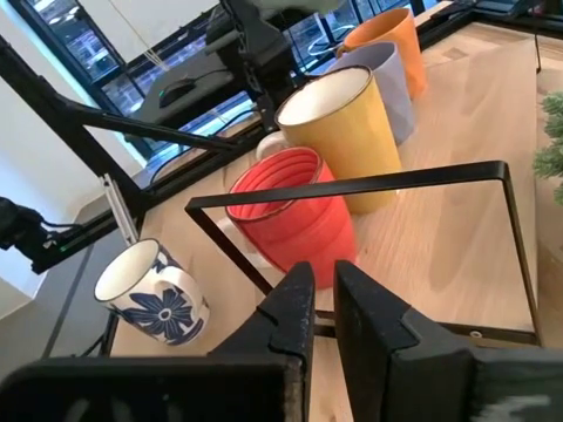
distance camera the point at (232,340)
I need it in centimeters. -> Around 6.3 centimeters
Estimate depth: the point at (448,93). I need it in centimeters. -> Around 46.1 centimeters
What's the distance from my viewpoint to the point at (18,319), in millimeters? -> Around 2798 millimeters
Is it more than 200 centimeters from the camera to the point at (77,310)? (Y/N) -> Y
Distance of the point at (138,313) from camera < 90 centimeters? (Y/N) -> Y
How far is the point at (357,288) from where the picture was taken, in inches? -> Around 3.3 inches
